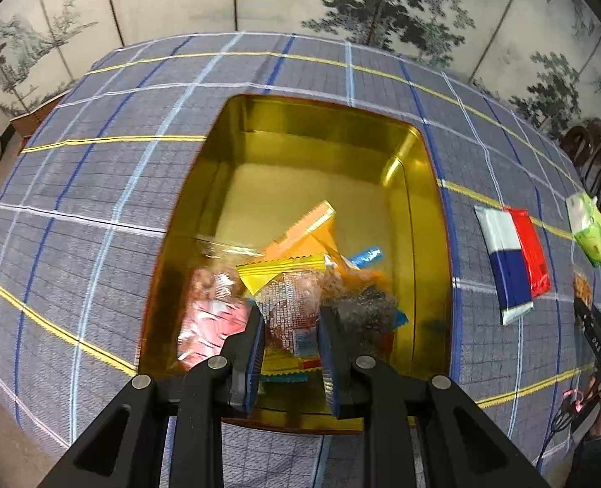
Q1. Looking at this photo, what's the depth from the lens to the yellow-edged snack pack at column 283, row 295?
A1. 11.6 centimetres

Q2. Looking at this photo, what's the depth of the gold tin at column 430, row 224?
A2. 17.5 centimetres

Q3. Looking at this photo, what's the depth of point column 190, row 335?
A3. 11.7 centimetres

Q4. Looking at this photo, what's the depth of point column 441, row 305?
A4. 14.2 centimetres

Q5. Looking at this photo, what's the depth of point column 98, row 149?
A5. 21.8 centimetres

